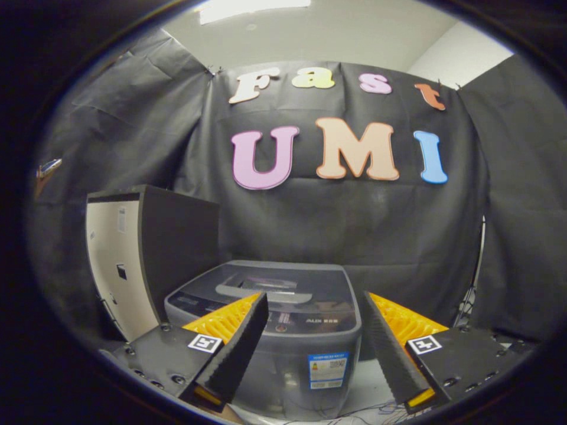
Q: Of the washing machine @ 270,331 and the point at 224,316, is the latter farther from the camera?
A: no
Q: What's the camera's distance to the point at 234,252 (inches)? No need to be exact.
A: 32 inches
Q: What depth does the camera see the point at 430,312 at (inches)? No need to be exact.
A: 23 inches
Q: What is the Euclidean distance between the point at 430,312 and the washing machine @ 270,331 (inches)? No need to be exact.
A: 32 inches
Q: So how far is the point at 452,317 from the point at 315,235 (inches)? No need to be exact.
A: 36 inches
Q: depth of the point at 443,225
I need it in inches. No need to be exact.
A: 23 inches
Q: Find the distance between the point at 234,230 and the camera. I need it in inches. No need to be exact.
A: 32 inches
